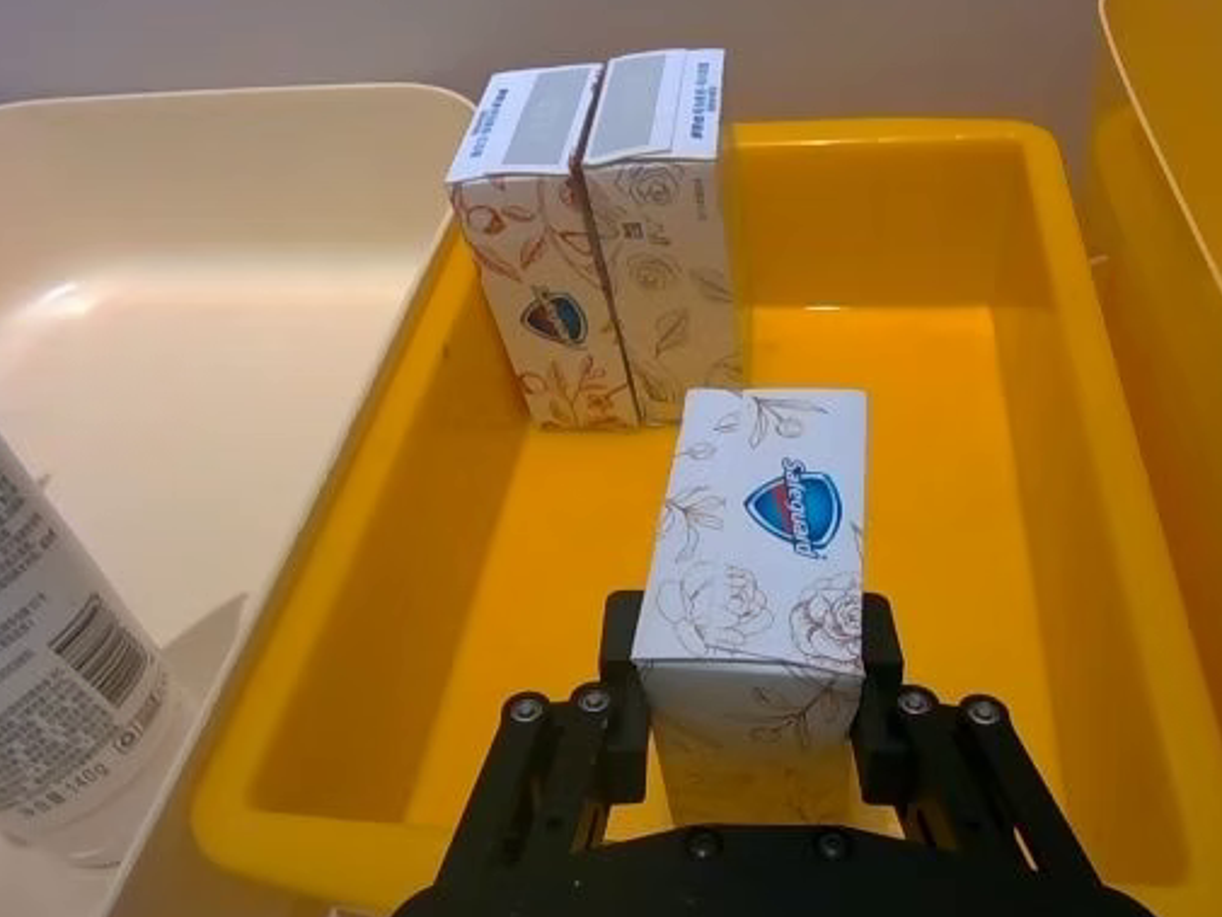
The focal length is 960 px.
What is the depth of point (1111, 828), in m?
0.187
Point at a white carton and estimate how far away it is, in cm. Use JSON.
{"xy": [761, 545], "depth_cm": 15.7}
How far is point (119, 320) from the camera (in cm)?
39.4
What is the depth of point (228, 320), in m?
0.386
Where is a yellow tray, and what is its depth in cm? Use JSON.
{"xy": [978, 463], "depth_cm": 29.4}
